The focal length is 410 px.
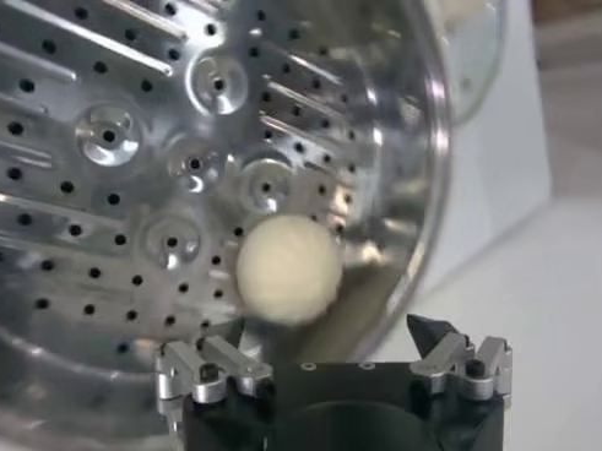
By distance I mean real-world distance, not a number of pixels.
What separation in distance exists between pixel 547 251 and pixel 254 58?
0.514 meters

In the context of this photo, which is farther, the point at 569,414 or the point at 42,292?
the point at 569,414

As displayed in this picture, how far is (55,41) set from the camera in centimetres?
21.5

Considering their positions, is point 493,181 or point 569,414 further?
point 493,181

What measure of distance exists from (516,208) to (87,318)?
0.611 m

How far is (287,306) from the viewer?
10.36 inches

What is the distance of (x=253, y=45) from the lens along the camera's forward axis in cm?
26.4

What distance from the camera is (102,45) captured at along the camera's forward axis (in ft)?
0.739

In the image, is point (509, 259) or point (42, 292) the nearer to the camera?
point (42, 292)

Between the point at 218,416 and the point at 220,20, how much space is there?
0.225 metres

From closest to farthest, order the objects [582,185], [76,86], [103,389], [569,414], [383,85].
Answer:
[76,86] < [103,389] < [383,85] < [569,414] < [582,185]

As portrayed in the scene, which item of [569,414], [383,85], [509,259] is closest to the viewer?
[383,85]

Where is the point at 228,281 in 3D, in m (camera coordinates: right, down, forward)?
(-0.050, 0.039, 0.281)

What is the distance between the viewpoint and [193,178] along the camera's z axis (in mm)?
261

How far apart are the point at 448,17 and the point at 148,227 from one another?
0.395 metres

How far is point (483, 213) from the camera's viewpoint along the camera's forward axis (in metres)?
0.595

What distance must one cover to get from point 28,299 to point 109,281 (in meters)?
0.043

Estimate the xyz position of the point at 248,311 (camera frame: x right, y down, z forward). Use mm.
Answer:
(-38, 62, 290)

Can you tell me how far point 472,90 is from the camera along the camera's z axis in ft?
1.779

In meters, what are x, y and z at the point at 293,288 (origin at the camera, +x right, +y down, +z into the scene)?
(-0.005, 0.041, 0.263)

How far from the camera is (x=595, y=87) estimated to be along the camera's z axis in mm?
1060

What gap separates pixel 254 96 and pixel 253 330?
6.38 inches

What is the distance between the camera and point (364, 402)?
13.7 cm
